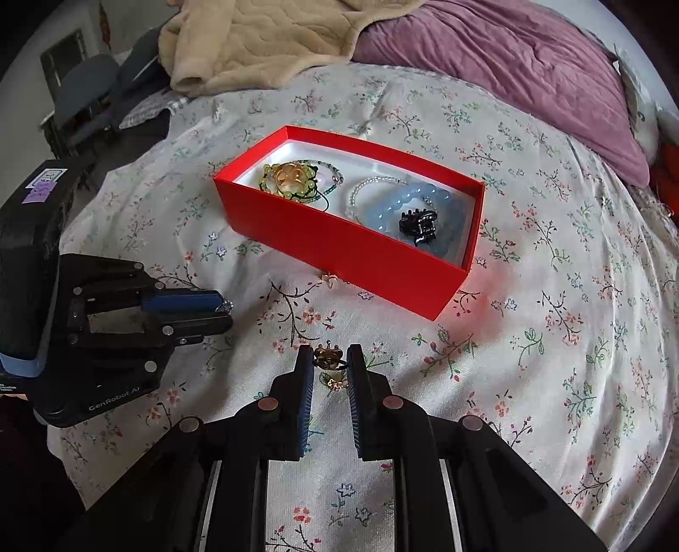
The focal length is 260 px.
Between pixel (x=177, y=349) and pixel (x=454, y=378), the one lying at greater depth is pixel (x=177, y=349).
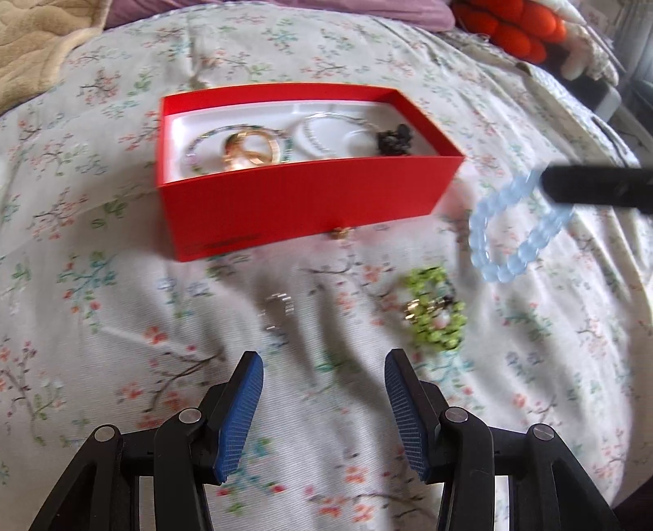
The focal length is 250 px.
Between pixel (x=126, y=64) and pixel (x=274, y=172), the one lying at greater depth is pixel (x=126, y=64).
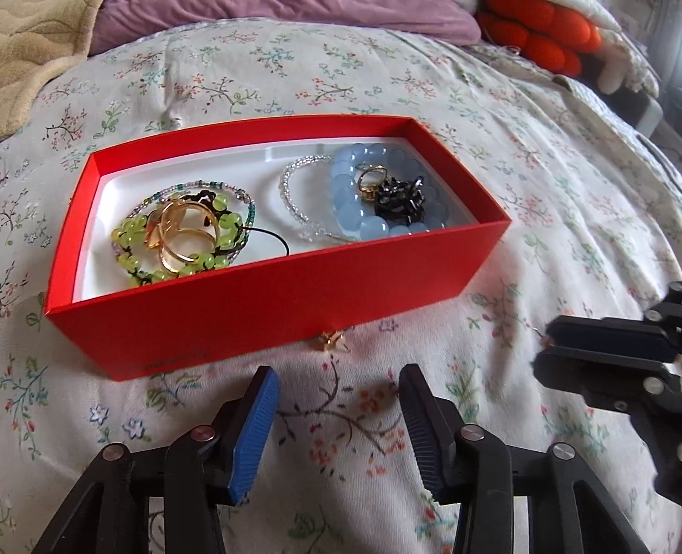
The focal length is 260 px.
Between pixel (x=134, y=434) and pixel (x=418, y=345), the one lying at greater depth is pixel (x=418, y=345).
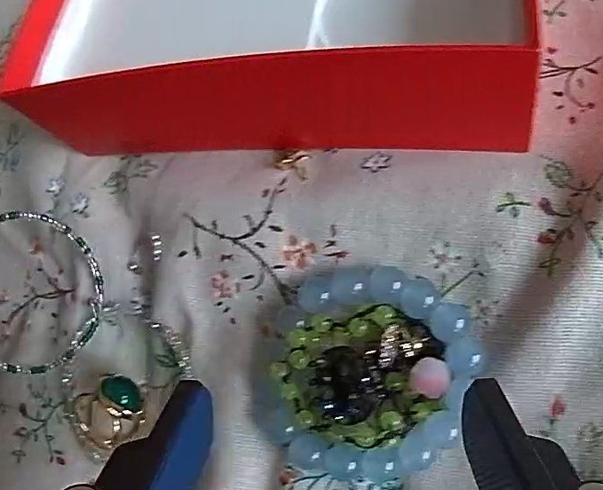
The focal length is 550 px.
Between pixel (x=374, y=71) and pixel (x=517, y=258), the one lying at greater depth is pixel (x=517, y=258).
